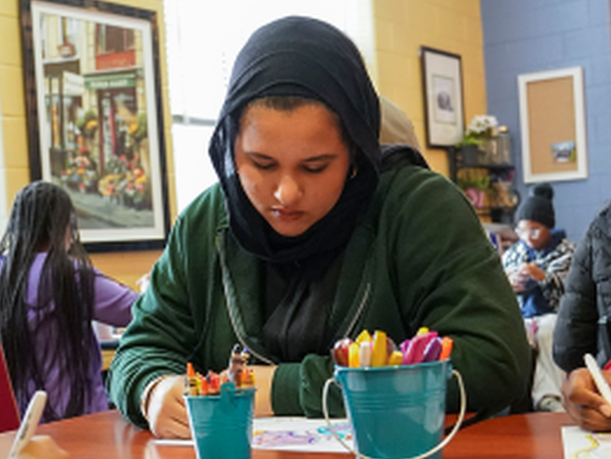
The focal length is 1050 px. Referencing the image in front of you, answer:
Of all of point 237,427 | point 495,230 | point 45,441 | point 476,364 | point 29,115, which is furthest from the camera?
point 495,230

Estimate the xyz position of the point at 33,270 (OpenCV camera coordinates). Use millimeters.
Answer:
(-828, 127, 3211)

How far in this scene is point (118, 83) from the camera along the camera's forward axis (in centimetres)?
461

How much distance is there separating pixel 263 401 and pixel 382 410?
1.57 ft

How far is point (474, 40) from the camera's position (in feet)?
24.6

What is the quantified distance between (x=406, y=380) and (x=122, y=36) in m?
3.91

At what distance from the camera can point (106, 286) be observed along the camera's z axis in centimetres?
343

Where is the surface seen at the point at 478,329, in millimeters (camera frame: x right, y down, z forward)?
(233, 134, 1410)

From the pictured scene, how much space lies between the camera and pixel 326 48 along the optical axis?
1544 mm

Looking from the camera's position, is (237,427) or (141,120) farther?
(141,120)

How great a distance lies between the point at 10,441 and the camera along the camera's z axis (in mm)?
1400

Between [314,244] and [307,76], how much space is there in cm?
25

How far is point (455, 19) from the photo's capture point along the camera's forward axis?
729cm

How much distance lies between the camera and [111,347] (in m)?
3.45

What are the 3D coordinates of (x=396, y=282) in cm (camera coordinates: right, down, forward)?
(13, 8, 156)

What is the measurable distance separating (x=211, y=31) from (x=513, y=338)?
166 inches

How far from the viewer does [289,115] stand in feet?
4.92

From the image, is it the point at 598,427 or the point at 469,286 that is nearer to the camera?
the point at 598,427

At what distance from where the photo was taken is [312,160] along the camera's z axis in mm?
1506

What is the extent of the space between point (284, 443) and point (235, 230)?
1.58 feet

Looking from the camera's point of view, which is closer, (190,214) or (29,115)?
(190,214)

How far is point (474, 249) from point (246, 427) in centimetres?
53

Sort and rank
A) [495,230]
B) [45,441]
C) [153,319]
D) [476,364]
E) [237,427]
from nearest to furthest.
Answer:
[45,441]
[237,427]
[476,364]
[153,319]
[495,230]
